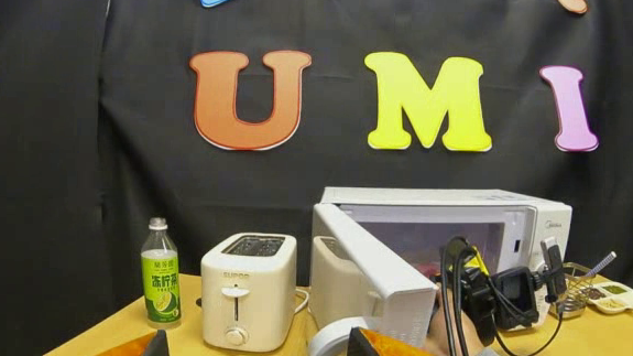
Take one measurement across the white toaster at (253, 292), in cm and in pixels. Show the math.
True span ~ 12.7 cm
Edge pixels: (202, 292), (294, 292)
Apparent span = 294 - 202 = 92 px
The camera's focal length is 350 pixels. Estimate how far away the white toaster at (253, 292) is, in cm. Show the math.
Distance = focal length * true span / apparent span = 350 * 12.7 / 92 = 48.3 cm
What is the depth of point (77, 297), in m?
0.794
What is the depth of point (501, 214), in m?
0.436
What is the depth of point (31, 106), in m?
0.680
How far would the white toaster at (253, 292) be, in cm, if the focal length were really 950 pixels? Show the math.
Distance = focal length * true span / apparent span = 950 * 12.7 / 92 = 131.1 cm
